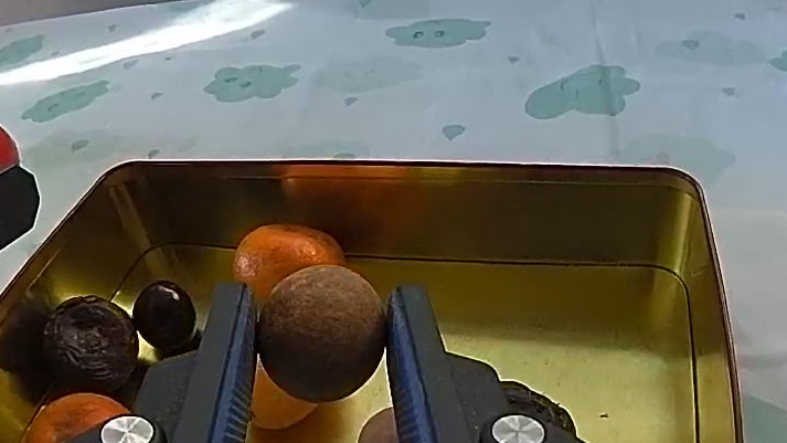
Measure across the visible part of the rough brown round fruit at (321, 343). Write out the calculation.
Actual span ~ 2.5 cm
Opposite edges: (321, 266), (321, 402)
Span in pixels = 402 - 266 = 136 px
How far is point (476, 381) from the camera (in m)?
0.091
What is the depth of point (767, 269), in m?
0.219
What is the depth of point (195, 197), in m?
0.275
